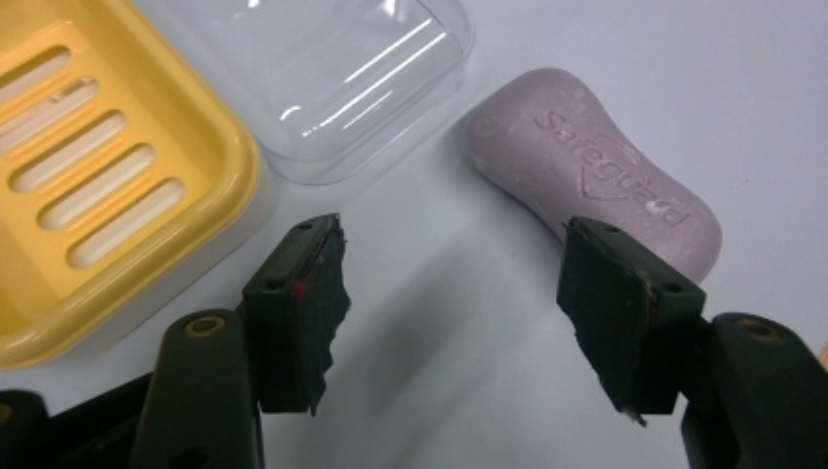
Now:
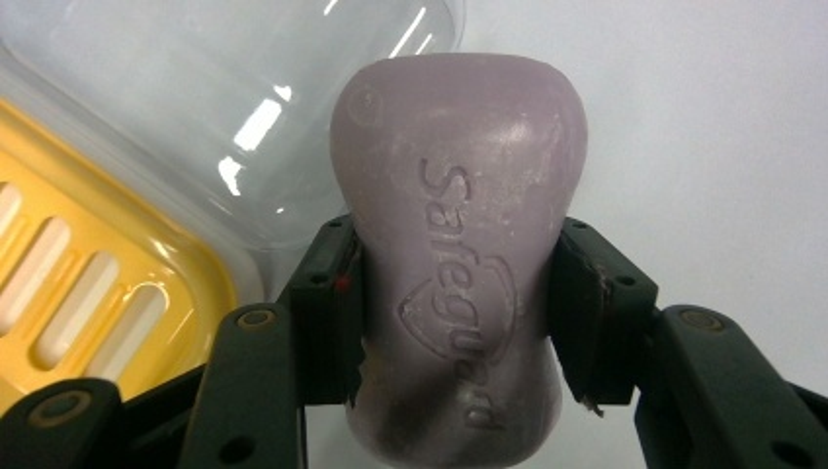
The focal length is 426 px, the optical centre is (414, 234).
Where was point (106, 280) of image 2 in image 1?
[137, 168]
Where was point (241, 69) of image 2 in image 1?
[303, 54]
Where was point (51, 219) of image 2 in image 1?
[114, 112]
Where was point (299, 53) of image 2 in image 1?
[350, 54]
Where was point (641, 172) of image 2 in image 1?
hidden
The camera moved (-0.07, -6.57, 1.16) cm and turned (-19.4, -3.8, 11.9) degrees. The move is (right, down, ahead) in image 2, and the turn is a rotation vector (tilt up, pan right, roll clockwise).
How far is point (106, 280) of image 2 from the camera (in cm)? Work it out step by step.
Same point in image 1: (137, 168)
Lens distortion: small
With the camera's turn undone = (137, 168) rotated by (19.4, 3.8, -11.9) degrees = (130, 76)
Shift in y = 76 - 280 = -204 px
Pixels from centre = 76 - 234 = -158 px
Depth = (focal length * move down - pixels from centre * move ahead) / shift = (426 * (-6.57) - (-158) * 1.16) / (-204) = (-2798.82 - (-183.28)) / (-204) = -2615.54 / (-204) = 12.8 cm
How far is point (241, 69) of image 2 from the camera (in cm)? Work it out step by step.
Same point in image 1: (303, 54)
Lens distortion: small
With the camera's turn undone = (303, 54) rotated by (19.4, 3.8, -11.9) degrees = (253, -113)
Shift in y = -113 - 69 = -182 px
Pixels from centre = -113 - 234 = -347 px
Depth = (focal length * move down - pixels from centre * move ahead) / shift = (426 * (-6.57) - (-347) * 1.16) / (-182) = (-2798.82 - (-402.52)) / (-182) = -2396.3 / (-182) = 13.2 cm
